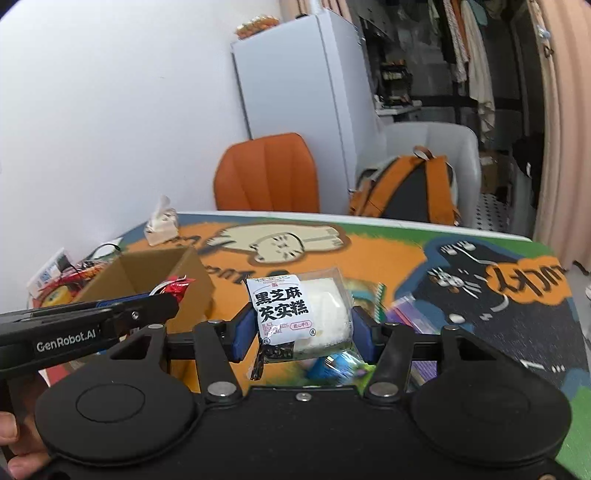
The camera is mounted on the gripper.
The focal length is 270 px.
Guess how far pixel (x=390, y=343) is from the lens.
Approximately 0.081 meters

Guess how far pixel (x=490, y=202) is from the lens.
Approximately 2.147 meters

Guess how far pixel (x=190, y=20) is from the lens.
Approximately 0.884 meters

